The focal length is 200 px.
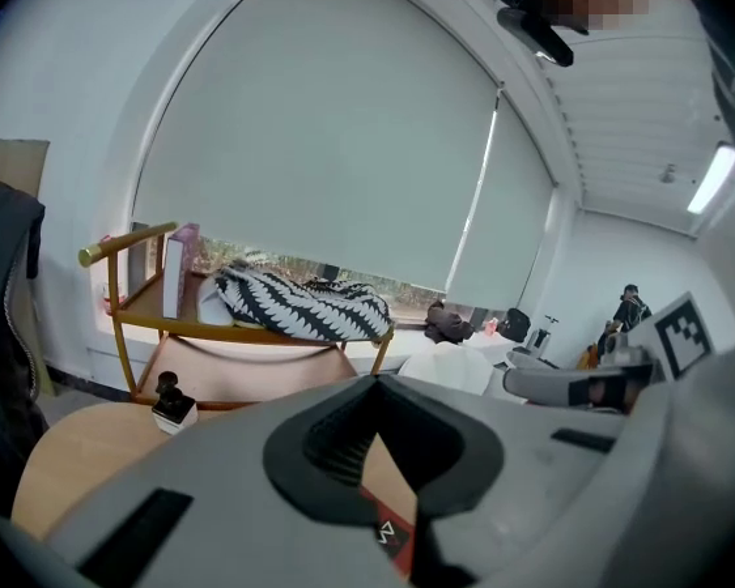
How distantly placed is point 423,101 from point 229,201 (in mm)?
1093

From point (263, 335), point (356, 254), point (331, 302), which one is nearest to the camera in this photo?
point (263, 335)

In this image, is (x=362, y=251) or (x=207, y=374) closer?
(x=207, y=374)

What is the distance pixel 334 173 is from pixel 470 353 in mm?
1264

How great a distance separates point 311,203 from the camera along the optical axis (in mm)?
762

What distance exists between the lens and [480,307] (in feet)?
5.624

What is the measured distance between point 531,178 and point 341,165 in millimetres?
2056

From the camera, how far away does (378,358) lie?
59.9 cm

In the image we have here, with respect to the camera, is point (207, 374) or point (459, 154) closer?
point (207, 374)

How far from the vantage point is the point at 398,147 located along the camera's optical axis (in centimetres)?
82.0

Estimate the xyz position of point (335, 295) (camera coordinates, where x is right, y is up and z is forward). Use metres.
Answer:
(-0.094, -0.006, 0.577)

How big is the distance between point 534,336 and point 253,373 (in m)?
3.434

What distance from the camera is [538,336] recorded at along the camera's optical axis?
7.775 ft

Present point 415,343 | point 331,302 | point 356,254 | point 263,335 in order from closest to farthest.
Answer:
point 263,335 → point 331,302 → point 356,254 → point 415,343

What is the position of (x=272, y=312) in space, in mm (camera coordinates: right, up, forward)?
(-178, -37, 352)

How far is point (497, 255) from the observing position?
1561 mm

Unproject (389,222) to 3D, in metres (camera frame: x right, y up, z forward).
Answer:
(0.110, 0.363, 0.958)

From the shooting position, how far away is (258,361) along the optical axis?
61.5cm

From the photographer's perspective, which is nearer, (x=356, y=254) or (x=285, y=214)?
(x=285, y=214)

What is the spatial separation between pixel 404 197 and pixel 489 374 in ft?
3.858

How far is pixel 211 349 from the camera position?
0.550 metres

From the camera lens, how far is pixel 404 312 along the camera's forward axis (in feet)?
5.088

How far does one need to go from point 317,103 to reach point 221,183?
50.8 centimetres
